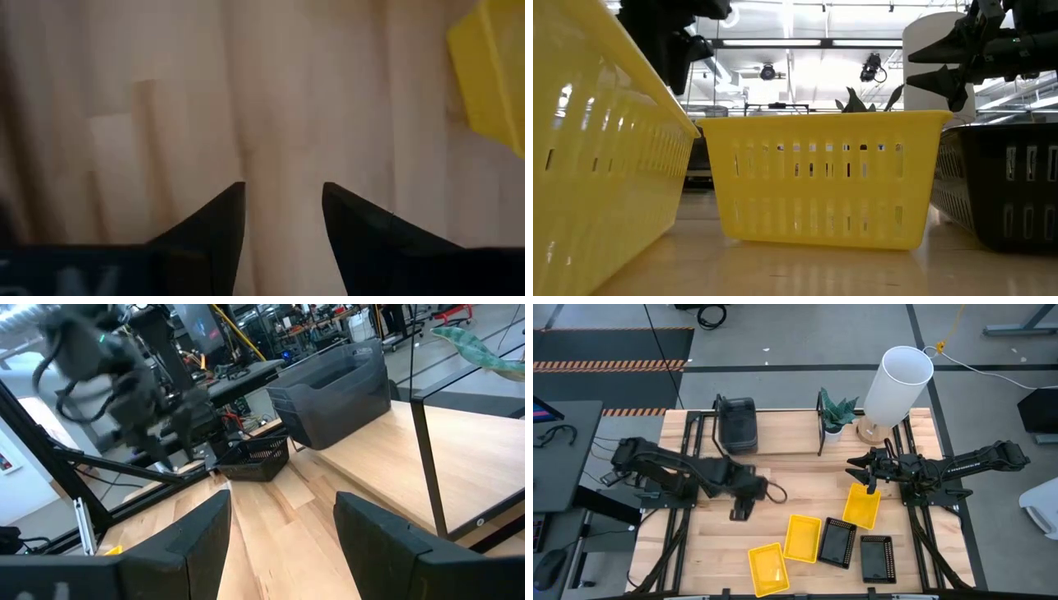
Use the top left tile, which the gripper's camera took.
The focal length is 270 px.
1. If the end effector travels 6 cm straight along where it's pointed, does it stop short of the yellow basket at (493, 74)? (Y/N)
Y
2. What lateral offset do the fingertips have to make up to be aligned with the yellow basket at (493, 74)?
Close to 15.6 cm right.
